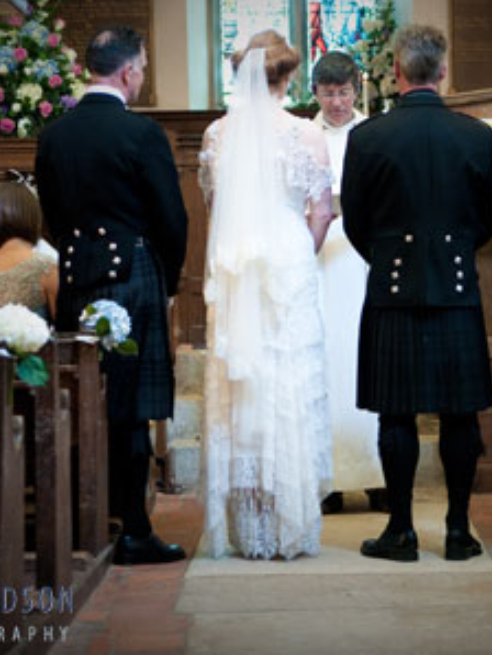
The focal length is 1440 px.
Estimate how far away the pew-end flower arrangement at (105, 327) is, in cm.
487.5
